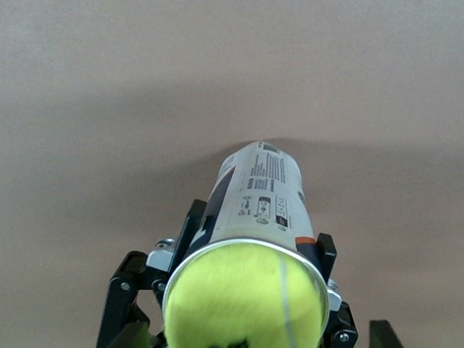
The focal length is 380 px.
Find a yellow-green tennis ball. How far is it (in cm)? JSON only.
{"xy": [244, 308], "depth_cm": 15.6}
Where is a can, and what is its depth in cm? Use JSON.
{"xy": [257, 204], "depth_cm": 19.5}
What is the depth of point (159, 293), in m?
0.199
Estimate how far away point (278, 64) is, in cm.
32.3
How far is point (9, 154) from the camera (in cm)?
35.7
